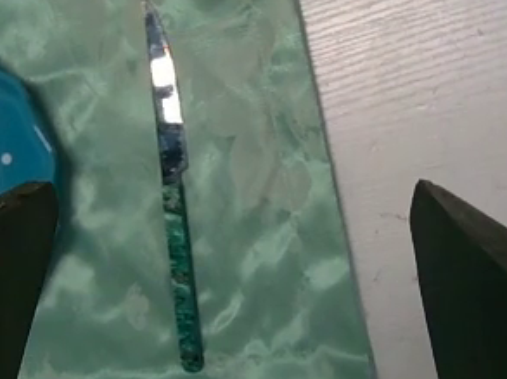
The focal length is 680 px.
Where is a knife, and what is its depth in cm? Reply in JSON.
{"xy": [170, 203], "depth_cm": 42.2}
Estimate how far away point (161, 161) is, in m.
0.424
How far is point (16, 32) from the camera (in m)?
0.456
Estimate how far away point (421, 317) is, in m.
0.380
